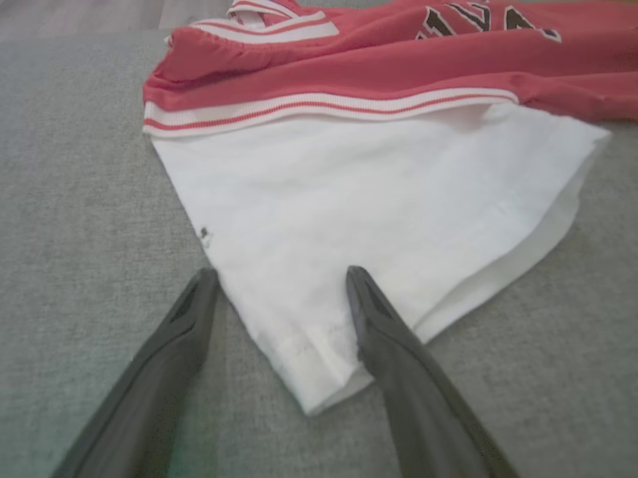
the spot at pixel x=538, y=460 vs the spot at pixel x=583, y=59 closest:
spot at pixel x=538, y=460
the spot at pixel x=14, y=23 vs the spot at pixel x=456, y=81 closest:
spot at pixel x=456, y=81
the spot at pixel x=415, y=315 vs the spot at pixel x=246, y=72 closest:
spot at pixel x=415, y=315
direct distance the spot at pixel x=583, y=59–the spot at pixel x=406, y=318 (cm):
18
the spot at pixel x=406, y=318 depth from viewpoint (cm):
10
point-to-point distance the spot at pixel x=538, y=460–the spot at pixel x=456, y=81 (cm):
15
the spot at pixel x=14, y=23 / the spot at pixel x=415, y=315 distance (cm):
172
